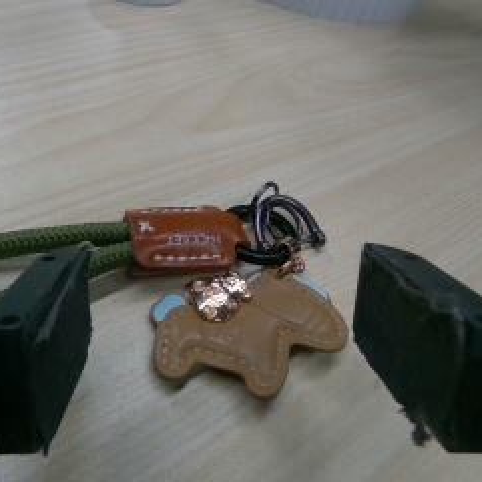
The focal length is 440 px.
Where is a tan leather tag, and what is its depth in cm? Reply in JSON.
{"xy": [187, 237], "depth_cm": 13.3}
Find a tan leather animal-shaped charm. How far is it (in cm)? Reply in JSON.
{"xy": [288, 316], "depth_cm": 12.8}
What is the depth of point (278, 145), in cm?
18.9
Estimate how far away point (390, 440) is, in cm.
11.8
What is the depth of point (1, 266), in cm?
13.1
